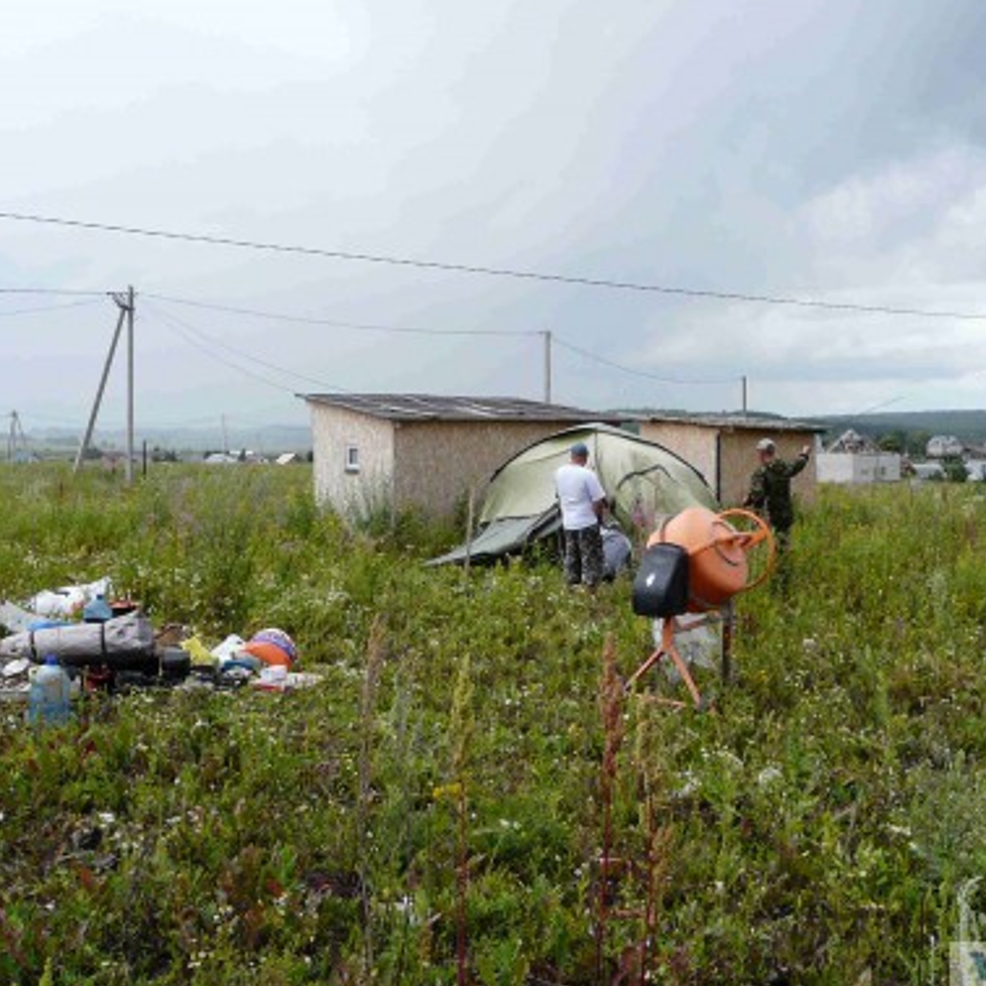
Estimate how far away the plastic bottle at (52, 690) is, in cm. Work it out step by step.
Edges: (49, 658), (49, 724)
Physical size: about 38.8 cm
Size in pixels = 724 - 658 = 66 px
Focal length: about 1000 px
Depth = focal length * physical size / size in pixels = 1000 * 38.8 / 66 = 587.9 cm
